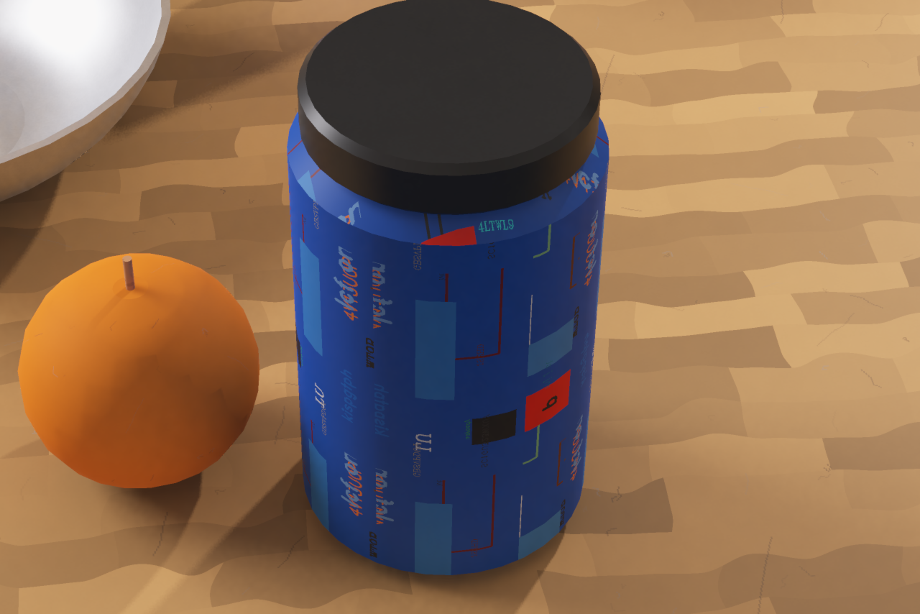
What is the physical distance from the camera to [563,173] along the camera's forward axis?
1.611 feet

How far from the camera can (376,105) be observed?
0.49m

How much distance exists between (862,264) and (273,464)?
0.20m

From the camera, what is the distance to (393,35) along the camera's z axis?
515mm

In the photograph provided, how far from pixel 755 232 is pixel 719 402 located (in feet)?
0.27

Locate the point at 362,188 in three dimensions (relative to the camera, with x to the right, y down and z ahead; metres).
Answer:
(-0.023, -0.027, 0.486)

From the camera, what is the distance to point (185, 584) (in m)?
0.57

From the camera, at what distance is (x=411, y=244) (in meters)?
0.49

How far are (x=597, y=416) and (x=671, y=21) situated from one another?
0.693 ft

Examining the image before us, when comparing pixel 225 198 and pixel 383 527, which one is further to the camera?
pixel 225 198

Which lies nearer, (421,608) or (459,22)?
(459,22)

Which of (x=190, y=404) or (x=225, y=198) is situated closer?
(x=190, y=404)

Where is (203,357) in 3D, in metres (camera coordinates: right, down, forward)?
(-0.068, 0.013, 0.559)

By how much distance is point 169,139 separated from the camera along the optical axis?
0.71 m

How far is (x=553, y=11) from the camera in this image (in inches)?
30.57

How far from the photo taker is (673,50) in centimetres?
75.9

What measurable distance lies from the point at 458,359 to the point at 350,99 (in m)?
0.07
